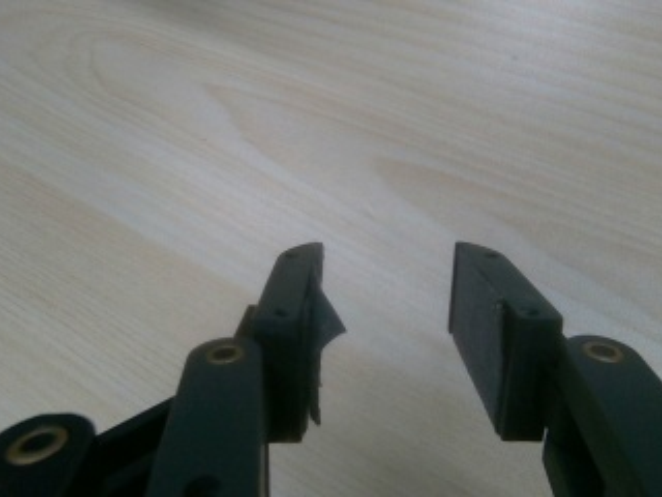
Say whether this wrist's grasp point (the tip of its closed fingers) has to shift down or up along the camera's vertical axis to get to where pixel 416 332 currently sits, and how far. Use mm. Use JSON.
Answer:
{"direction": "down", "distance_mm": 20}

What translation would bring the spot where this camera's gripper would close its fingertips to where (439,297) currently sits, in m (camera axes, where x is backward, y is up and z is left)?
(-0.034, -0.009, -0.023)

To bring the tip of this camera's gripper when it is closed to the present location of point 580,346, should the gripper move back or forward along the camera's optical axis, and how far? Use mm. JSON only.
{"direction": "back", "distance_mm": 43}

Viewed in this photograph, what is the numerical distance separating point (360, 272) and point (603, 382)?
98 millimetres

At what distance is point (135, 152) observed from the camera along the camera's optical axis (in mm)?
191

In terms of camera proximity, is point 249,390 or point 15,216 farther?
point 15,216

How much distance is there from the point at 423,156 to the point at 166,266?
4.08 inches

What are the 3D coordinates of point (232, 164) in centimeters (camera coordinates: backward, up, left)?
(-18.0, 3.3, 3.9)

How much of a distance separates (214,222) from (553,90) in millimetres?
137

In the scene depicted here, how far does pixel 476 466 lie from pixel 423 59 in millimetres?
150

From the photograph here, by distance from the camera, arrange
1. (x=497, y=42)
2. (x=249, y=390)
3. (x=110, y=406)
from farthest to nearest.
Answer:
(x=497, y=42) > (x=110, y=406) > (x=249, y=390)

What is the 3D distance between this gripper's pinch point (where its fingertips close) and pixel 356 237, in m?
0.048

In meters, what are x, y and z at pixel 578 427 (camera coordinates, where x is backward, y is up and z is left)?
(-0.060, -0.025, -0.034)

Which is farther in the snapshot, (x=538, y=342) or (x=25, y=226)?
(x=25, y=226)

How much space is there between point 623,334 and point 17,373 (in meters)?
0.205

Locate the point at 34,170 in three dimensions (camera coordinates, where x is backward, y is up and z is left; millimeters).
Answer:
(-198, 34, 128)

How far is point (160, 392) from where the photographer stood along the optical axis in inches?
6.00

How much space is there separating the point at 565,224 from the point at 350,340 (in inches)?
3.20

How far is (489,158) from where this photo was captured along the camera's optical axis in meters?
0.160

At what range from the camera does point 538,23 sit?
6.96 inches

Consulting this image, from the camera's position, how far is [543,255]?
14.5 centimetres

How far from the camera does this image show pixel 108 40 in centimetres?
21.9

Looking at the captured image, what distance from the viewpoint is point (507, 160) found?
159 mm

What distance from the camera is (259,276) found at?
161 millimetres

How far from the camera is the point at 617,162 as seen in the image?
0.151 meters

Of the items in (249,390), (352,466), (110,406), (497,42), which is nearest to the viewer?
(249,390)

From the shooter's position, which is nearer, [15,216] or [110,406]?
[110,406]
